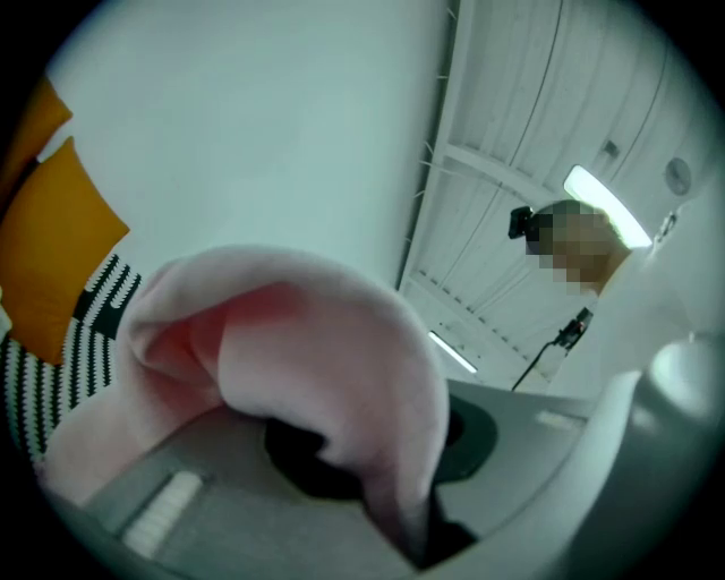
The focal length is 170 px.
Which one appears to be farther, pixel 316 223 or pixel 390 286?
pixel 390 286

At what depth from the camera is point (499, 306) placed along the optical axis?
2118mm

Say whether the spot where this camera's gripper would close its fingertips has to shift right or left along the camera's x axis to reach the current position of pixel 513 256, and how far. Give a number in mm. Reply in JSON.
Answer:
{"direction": "right", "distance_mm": 1623}

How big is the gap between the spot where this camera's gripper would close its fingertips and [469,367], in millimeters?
4008

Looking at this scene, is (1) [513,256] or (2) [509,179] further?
(1) [513,256]

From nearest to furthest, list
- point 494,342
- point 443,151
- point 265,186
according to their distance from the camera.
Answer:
point 265,186, point 443,151, point 494,342

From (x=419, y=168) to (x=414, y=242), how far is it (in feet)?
3.421

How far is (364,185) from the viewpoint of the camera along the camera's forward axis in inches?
48.65

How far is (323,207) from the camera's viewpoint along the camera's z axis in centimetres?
111.6

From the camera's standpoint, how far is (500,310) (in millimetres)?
2140

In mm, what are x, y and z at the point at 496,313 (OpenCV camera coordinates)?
(1951, 370, 2219)

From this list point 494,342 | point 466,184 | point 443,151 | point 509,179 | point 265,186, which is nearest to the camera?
point 265,186

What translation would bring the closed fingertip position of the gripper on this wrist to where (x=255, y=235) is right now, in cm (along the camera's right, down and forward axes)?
(-65.6, -36.5, 75.7)

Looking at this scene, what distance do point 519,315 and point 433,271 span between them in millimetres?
1471

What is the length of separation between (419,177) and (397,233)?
74.4 centimetres

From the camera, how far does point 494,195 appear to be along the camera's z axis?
4.379 feet

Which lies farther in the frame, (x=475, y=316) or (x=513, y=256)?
(x=475, y=316)

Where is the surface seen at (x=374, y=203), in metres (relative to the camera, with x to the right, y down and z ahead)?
(0.064, -0.782, 1.467)

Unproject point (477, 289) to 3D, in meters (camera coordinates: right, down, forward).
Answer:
(1.610, 0.009, 2.260)

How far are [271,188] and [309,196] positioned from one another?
26.0 cm

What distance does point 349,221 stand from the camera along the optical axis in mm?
1399

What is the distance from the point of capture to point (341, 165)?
979 mm

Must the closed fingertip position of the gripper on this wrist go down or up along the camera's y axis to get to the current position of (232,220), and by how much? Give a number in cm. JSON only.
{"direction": "up", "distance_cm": 40.6}

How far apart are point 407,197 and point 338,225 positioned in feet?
3.168

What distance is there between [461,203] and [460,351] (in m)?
3.016

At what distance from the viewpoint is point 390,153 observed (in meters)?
1.175

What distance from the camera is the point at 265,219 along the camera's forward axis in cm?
85.5
